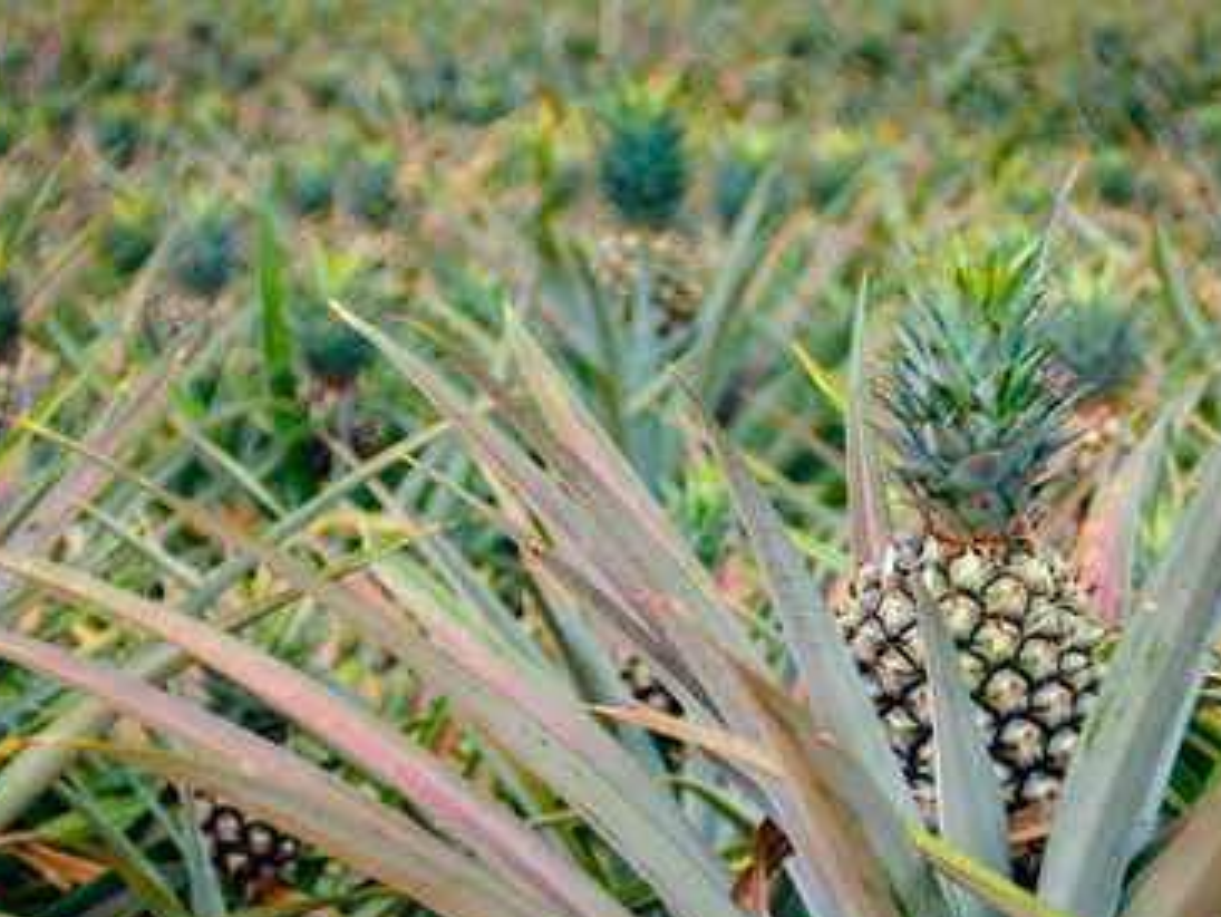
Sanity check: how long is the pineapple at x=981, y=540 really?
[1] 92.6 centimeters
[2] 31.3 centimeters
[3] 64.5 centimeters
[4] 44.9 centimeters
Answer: [2] 31.3 centimeters
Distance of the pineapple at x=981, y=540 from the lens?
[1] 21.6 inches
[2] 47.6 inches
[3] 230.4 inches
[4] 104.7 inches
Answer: [2] 47.6 inches
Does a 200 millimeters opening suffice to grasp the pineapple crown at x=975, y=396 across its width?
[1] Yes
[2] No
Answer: [1] Yes
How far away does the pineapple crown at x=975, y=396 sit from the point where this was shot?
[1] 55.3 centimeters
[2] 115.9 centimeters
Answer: [2] 115.9 centimeters
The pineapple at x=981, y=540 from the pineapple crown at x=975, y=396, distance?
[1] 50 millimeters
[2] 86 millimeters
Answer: [2] 86 millimeters
